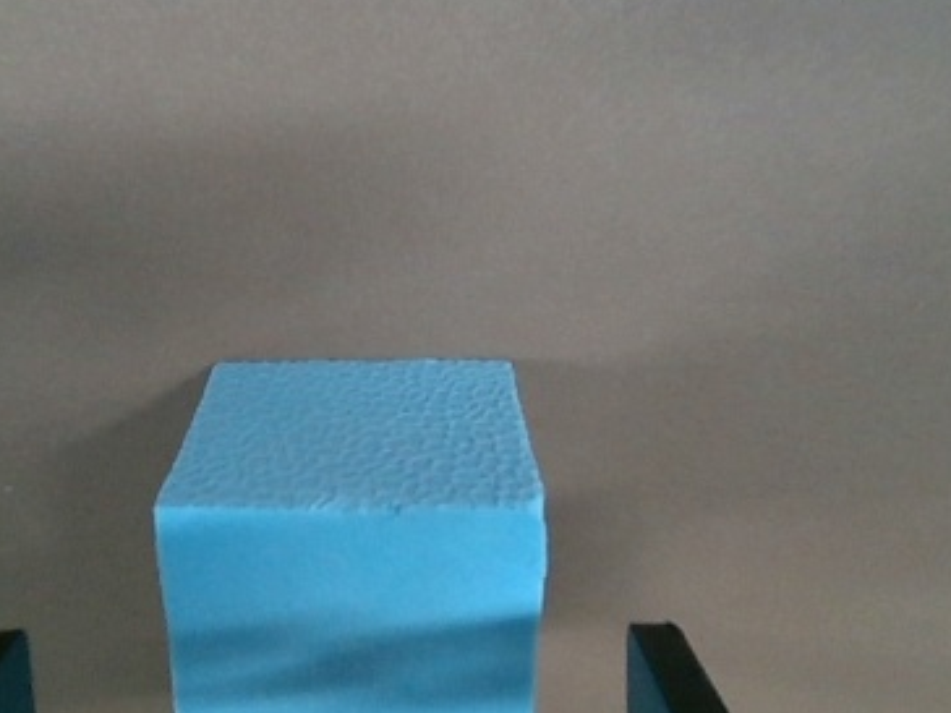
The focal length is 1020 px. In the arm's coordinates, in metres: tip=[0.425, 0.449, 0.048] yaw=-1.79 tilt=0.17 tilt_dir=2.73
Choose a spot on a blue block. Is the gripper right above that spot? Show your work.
Blue block: at (354, 599)
Spot straight below the gripper: (331, 646)
Error right in the picture ≈ 0.005 m
Error up in the picture ≈ 0.020 m
Picture right, in the arm's axes = (cos(yaw), sin(yaw)) = (cos(-1.79), sin(-1.79)) = (-0.217, -0.976)
Picture up, in the arm's axes = (-sin(yaw), cos(yaw)) = (0.976, -0.217)
Move = error right · picture right + error up · picture up = 0.005 · (-0.217, -0.976) + 0.020 · (0.976, -0.217) = (0.018, -0.009) m
New position = tip + move = (0.425, 0.449) + (0.018, -0.009) = (0.443, 0.440) m
Length of the move = √(0.018² + (-0.009)²) = 0.02012 m
Lined up (within 0.02 m)? 0.02012 ≥ 0.02, so no
